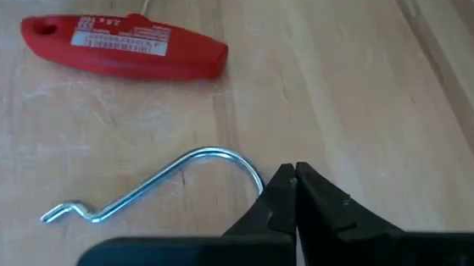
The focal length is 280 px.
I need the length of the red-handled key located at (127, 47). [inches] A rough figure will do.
Estimated 3in.
